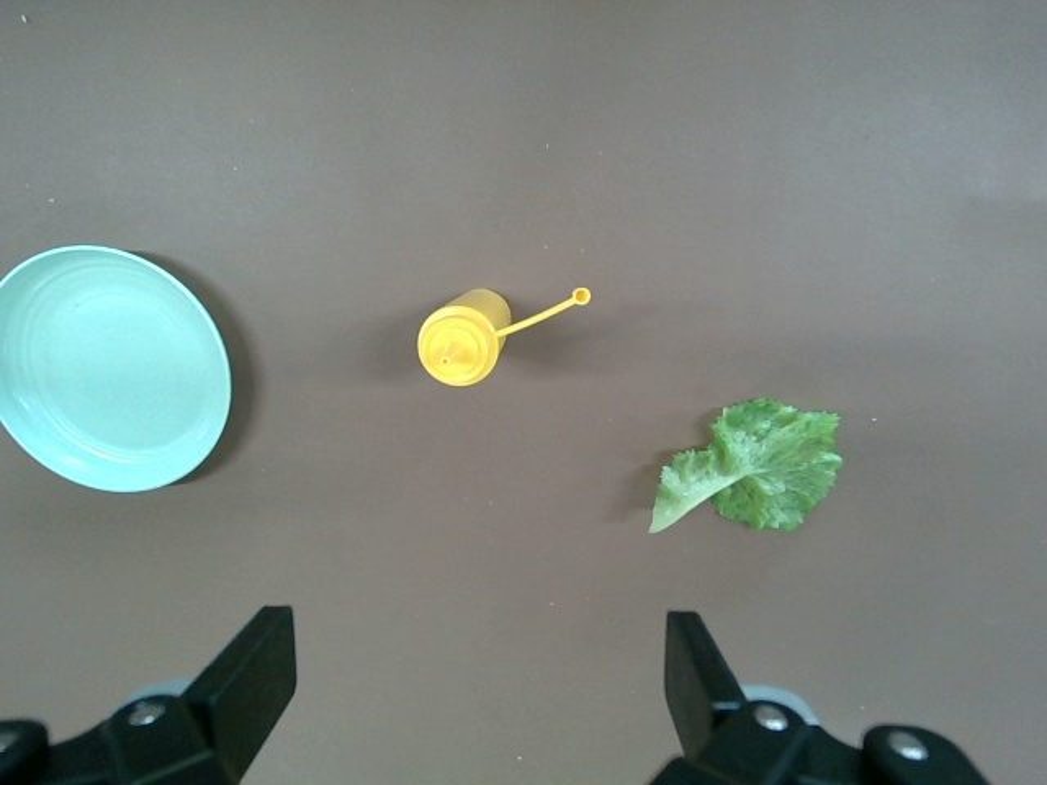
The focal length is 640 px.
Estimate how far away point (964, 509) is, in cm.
53.5
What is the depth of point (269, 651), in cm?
13.6
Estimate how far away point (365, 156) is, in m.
0.474
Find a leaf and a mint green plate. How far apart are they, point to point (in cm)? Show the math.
Leaf: at (769, 466), depth ≈ 50.8 cm
Mint green plate: at (115, 363), depth ≈ 51.0 cm
Difference in the image plane ≈ 53.6 cm
Depth difference = 51.0 − 50.8 = 0.2 cm
Total distance = √(difference in the image plane² + depth difference²) = √(53.6² + 0.2²) = 53.6 cm
